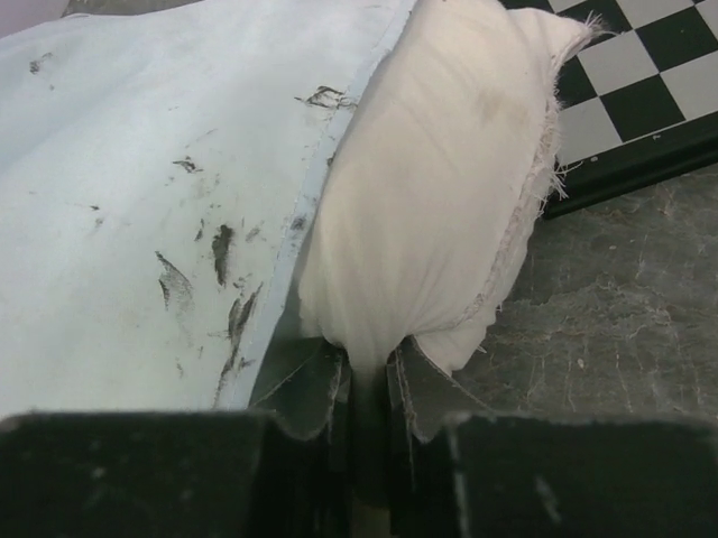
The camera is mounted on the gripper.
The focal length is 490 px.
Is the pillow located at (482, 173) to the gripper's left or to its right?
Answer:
right
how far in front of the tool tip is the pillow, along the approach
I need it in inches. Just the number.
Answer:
0.9
